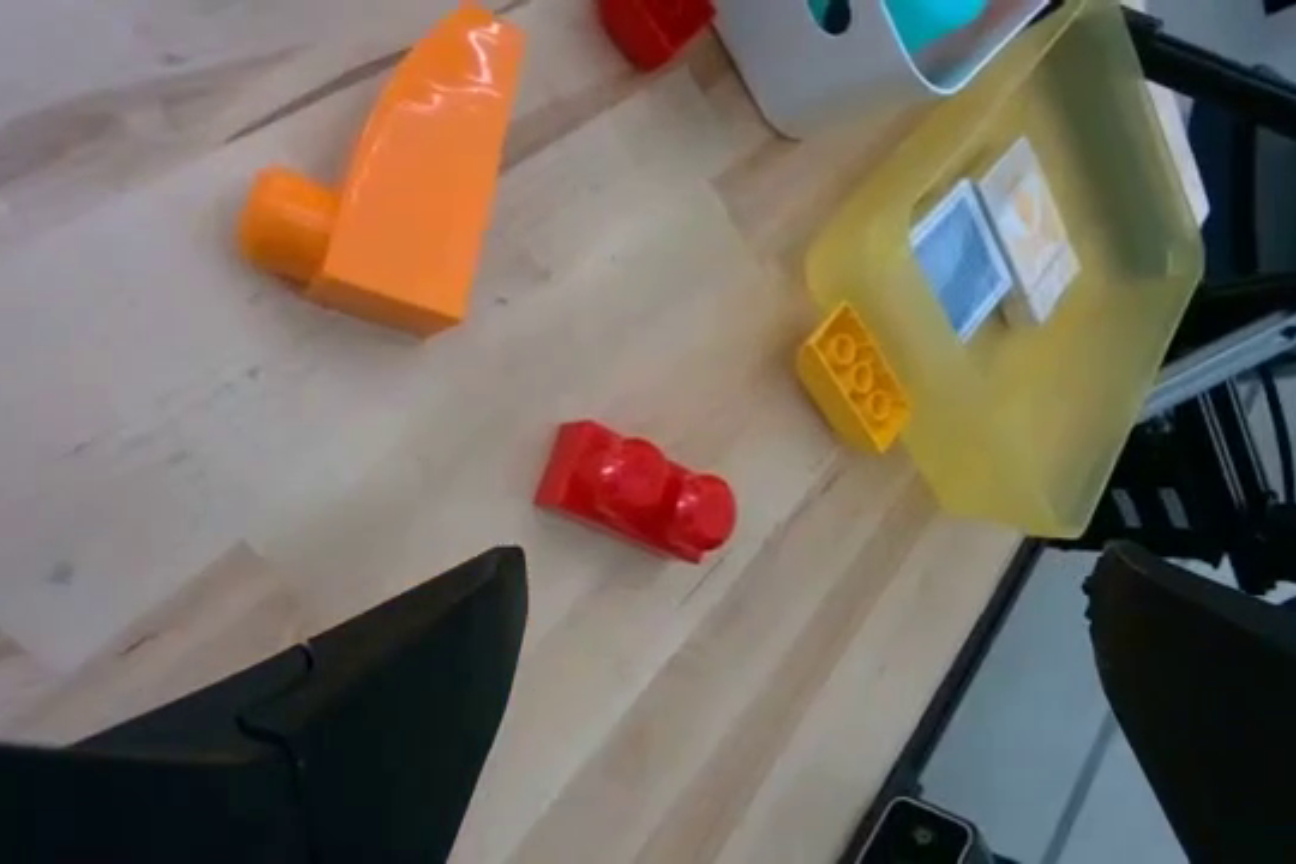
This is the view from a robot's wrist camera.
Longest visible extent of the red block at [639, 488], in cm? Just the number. 6.8
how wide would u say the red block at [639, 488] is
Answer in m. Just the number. 0.034
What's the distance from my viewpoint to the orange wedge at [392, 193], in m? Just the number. 0.212
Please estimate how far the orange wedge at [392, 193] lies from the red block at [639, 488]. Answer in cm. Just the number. 11.2
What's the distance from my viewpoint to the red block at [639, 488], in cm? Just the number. 25.3
